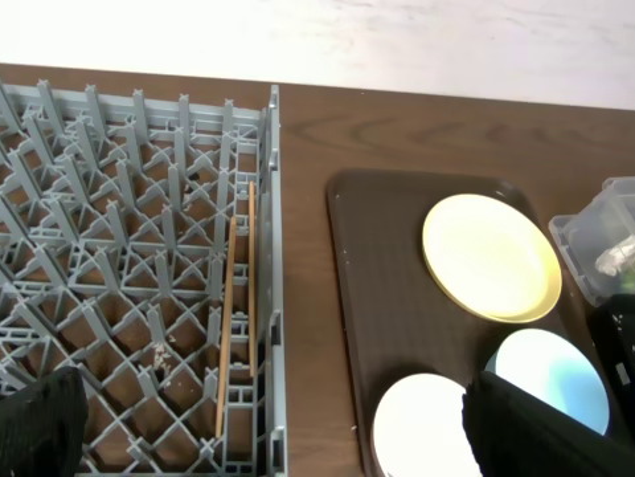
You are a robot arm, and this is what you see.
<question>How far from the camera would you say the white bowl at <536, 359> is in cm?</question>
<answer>The depth is 45.8 cm.</answer>
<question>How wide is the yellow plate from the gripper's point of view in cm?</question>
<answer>Roughly 18.2 cm.</answer>
